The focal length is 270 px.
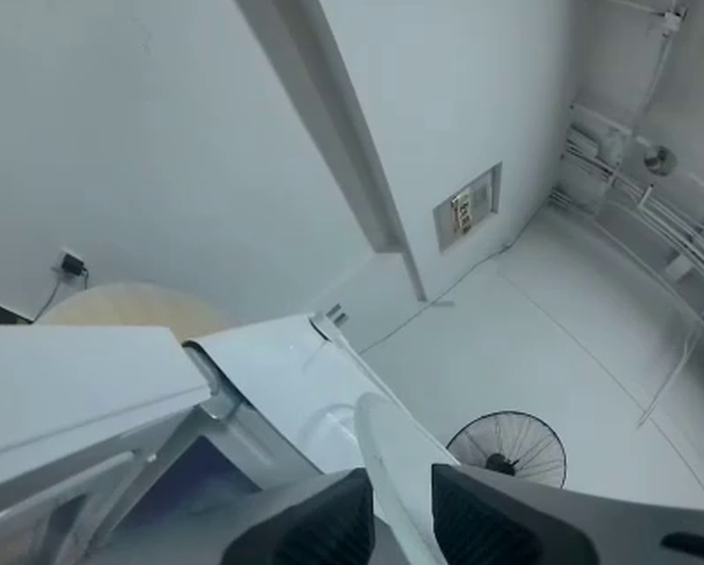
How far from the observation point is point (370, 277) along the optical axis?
1592 millimetres

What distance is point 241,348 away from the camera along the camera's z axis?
0.137 meters

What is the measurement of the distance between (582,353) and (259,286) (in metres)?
2.141

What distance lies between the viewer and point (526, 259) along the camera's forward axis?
1947mm

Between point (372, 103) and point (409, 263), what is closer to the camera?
point (372, 103)

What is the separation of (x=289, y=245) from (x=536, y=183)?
6.145 feet

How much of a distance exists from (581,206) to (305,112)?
228.7cm

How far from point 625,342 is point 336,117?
7.607 feet

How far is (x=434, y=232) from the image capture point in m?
1.523

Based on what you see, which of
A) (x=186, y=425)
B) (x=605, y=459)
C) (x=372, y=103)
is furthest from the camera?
(x=605, y=459)

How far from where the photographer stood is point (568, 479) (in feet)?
3.502

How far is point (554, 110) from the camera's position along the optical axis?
4.262 ft

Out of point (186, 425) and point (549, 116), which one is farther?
point (549, 116)

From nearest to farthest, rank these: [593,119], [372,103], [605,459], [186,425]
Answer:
[186,425] < [372,103] < [605,459] < [593,119]

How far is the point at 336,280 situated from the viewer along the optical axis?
156.9 centimetres

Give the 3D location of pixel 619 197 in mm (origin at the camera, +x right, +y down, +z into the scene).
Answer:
(1960, -765, 1424)

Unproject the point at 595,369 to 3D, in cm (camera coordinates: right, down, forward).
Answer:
(170.6, 55.1, 133.9)

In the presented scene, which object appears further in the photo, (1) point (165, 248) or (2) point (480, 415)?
(2) point (480, 415)

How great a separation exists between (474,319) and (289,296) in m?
1.340

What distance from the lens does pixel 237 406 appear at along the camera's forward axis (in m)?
0.102

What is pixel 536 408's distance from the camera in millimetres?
1386

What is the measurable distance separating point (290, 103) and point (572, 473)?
2445 mm

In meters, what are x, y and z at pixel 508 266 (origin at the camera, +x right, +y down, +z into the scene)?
(1.270, -0.171, 1.975)
